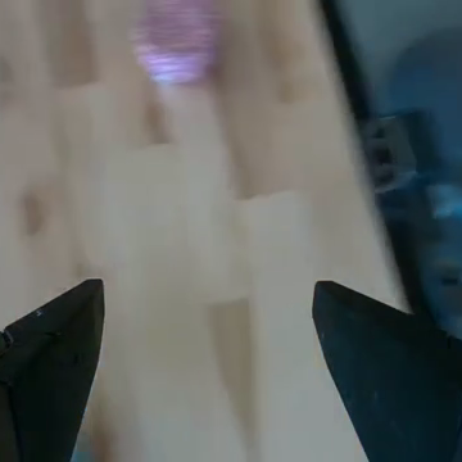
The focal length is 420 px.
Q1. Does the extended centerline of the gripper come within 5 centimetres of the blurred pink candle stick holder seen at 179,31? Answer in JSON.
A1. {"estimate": false}

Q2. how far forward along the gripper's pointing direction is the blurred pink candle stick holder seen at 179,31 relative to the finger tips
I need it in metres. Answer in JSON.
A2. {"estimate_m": 0.26}

